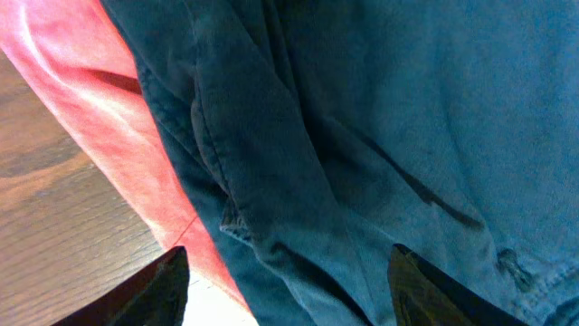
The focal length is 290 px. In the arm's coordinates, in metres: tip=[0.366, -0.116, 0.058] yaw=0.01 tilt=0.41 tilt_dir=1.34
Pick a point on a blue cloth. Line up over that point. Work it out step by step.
Blue cloth: at (368, 119)
Going straight down, the gripper lands at: (280, 246)
Error right in the image ≈ 0.044 m
Error up in the image ≈ 0.055 m
Image right, in the arm's axes = (cos(yaw), sin(yaw)) = (cos(0.01), sin(0.01)) = (1.000, 0.010)
Image up, in the arm's axes = (-sin(yaw), cos(yaw)) = (-0.010, 1.000)
Move = error right × image right + error up × image up = 0.044 × (1.000, 0.010) + 0.055 × (-0.010, 1.000) = (0.043, 0.055) m
New position = tip + move = (0.366, -0.116) + (0.043, 0.055) = (0.409, -0.061) m
Distance to move = √(0.043² + 0.055²) = 0.070 m
Lined up to begin with (within 0.02 m)? 0.070 ≥ 0.02, so no
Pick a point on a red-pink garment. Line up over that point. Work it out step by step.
Red-pink garment: at (63, 45)
Going straight down, the gripper lands at: (280, 246)
Error right in the image ≈ -0.101 m
Error up in the image ≈ 0.088 m
Image right, in the arm's axes = (cos(yaw), sin(yaw)) = (cos(0.01), sin(0.01)) = (1.000, 0.010)
Image up, in the arm's axes = (-sin(yaw), cos(yaw)) = (-0.010, 1.000)
Move = error right × image right + error up × image up = -0.101 × (1.000, 0.010) + 0.088 × (-0.010, 1.000) = (-0.102, 0.087) m
New position = tip + move = (0.366, -0.116) + (-0.102, 0.087) = (0.264, -0.029) m
Distance to move = √((-0.102)² + 0.087²) = 0.134 m
Lined up to begin with (within 0.02 m)? 0.134 ≥ 0.02, so no
